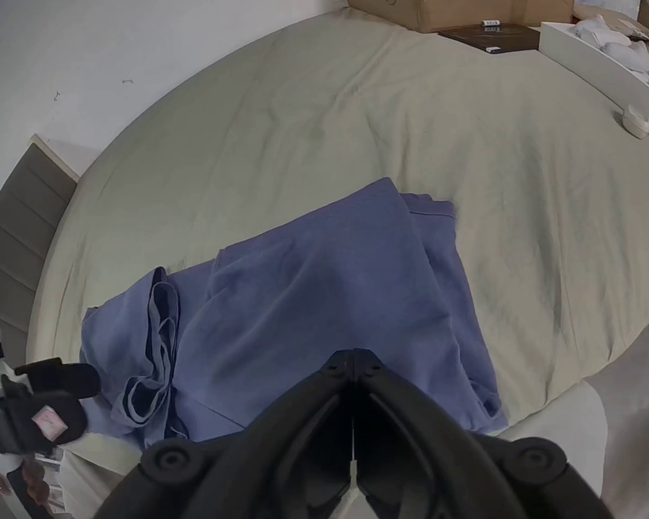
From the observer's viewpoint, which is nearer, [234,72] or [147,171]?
[147,171]

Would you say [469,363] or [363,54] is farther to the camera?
[363,54]

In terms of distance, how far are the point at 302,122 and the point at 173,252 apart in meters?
0.230

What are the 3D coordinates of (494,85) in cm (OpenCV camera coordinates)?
(21.9, -22.8, 24.0)

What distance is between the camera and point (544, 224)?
15.4cm

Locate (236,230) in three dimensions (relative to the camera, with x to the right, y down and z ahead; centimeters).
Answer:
(-9.1, -2.9, 25.9)

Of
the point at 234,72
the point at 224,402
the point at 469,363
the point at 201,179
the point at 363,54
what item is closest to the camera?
the point at 469,363

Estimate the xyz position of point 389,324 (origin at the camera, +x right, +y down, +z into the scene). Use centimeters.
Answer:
(3.7, 3.7, 14.3)

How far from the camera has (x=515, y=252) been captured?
6.14 inches

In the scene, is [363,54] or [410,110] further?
[363,54]

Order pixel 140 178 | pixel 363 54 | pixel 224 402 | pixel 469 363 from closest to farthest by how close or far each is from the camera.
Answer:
pixel 469 363, pixel 224 402, pixel 363 54, pixel 140 178

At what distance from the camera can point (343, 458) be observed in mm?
78

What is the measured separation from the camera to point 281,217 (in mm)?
245

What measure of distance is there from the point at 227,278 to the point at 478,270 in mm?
194

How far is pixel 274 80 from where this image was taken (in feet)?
1.386

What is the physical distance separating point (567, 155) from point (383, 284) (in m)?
0.236

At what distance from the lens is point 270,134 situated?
323 millimetres

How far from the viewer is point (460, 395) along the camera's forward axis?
0.113 meters

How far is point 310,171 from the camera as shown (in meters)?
0.261

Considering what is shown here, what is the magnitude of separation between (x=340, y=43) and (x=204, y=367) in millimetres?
618

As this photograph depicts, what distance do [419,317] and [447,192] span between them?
11.8 centimetres

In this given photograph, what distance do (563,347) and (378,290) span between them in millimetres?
136

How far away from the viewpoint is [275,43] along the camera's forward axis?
603 mm
